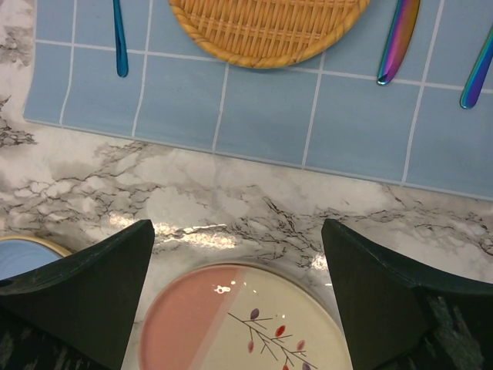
The axial distance from the jaws to the blue utensil @ x=122, y=59 is 202 mm.
The Euclidean distance from the gripper fingertips to the plate @ x=225, y=316 is 171 mm.
Taken left-right from the claw, the blue utensil @ x=122, y=59 is located 115 mm left.
